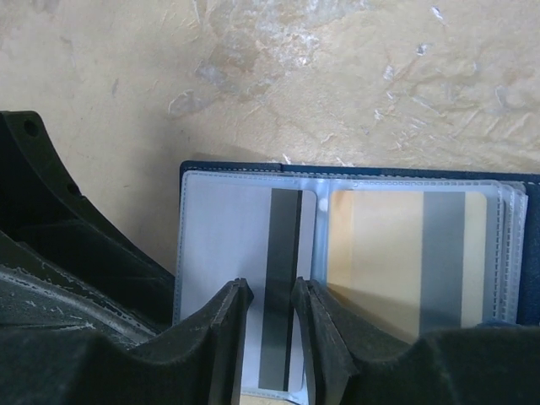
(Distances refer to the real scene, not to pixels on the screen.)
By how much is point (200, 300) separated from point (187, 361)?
10.4cm

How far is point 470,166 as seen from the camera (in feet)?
0.41

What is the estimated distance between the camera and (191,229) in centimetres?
16.7

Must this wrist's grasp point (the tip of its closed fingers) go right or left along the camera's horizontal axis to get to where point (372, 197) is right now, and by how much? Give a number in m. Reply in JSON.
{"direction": "right", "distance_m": 0.037}

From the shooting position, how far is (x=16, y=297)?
0.13 meters

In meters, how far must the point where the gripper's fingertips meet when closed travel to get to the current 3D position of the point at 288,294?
0.01

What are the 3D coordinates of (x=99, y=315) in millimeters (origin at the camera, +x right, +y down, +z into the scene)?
(-59, 39, 126)

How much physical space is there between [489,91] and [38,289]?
0.16 meters

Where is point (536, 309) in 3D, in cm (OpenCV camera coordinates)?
(8.4, 3.4, 11.2)

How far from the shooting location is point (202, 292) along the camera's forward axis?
0.16 meters

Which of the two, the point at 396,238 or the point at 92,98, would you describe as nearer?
the point at 396,238

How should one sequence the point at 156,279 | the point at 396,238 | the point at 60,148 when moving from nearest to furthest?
the point at 396,238
the point at 156,279
the point at 60,148

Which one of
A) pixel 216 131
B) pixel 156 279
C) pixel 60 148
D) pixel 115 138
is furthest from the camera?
pixel 60 148

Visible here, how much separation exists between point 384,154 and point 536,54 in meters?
0.06

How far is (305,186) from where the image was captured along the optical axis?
151mm

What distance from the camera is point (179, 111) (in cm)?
20.1

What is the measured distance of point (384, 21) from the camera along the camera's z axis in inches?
5.60

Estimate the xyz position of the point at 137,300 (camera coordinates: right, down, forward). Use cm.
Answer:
(-5.9, 4.4, 16.3)

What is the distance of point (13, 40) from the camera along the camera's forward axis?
0.30 metres

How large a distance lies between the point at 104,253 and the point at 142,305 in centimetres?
2.9

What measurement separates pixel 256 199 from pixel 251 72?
64 mm

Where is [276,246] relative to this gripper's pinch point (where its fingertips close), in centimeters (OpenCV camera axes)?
(0.1, -1.0, 0.7)

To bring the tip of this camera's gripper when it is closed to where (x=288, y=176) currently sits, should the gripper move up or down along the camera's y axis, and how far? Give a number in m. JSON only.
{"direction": "up", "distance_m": 0.039}

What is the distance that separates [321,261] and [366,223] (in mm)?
24

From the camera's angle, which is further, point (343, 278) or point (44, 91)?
point (44, 91)

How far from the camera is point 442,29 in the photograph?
0.430 feet

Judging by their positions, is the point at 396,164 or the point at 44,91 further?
the point at 44,91
